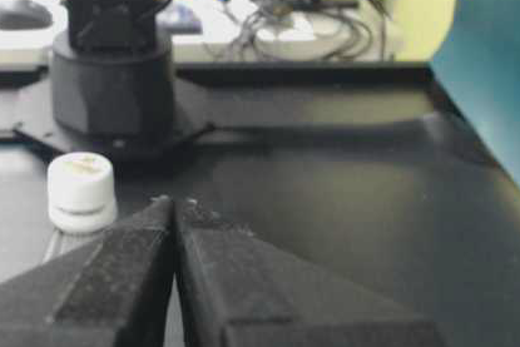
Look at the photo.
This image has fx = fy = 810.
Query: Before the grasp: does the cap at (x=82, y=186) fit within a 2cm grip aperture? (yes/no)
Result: no
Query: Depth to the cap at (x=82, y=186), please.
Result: 37.8cm
